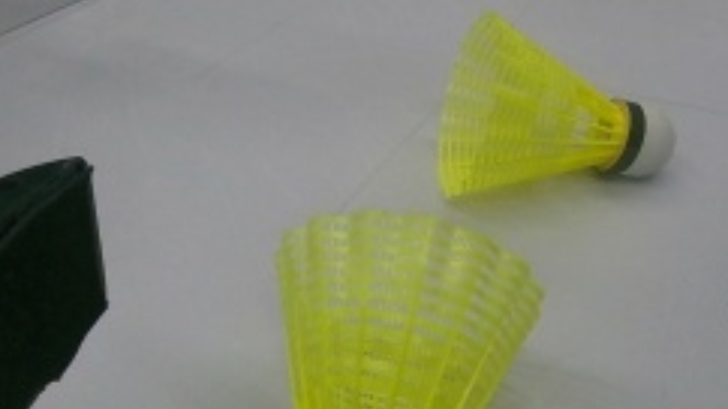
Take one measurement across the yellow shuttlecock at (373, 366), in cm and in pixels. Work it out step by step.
True size ≈ 4.6 cm
Edges: (290, 366), (506, 366)
Size in pixels = 506 - 290 = 216 px
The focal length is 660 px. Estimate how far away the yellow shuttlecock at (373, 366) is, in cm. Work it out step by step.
Depth = focal length · true size / size in pixels = 660 · 4.6 / 216 = 14.1 cm
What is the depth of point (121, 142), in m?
0.276
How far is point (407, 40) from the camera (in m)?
0.342
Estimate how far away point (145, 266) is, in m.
0.214
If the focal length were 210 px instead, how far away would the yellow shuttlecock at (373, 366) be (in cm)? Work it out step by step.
Depth = focal length · true size / size in pixels = 210 · 4.6 / 216 = 4.5 cm
